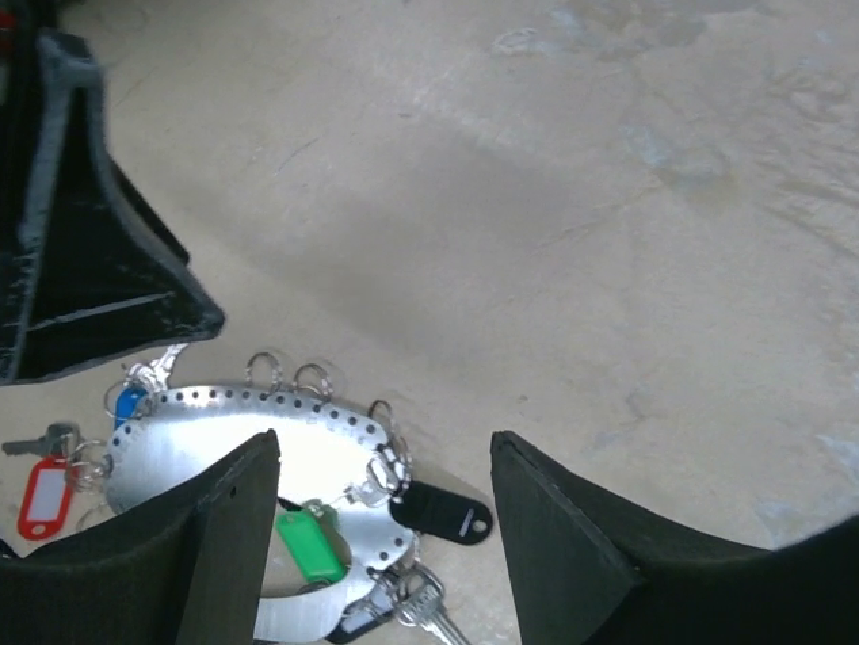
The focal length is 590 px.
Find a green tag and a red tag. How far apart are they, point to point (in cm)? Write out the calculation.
Green tag: pixel (300, 530), depth ≈ 27.0 cm
Red tag: pixel (49, 492), depth ≈ 31.3 cm
Offset in the image plane ≈ 14.2 cm
Depth offset = 31.3 − 27.0 = 4.3 cm
Total distance = √(offset in the image plane² + depth offset²) = √(14.2² + 4.3²) = 14.8 cm
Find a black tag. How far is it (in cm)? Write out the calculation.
Position in the image: (443, 515)
Edges: (435, 535), (449, 491)
Span in the image = √((449 − 435)² + (535 − 491)²) = 46 px
True span ≈ 2.1 cm
Depth = focal length × true span / span in the image = 590 × 2.1 / 46 = 26.9 cm
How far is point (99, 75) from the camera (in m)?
0.131
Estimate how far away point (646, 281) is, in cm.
25.8
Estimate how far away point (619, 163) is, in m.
0.265
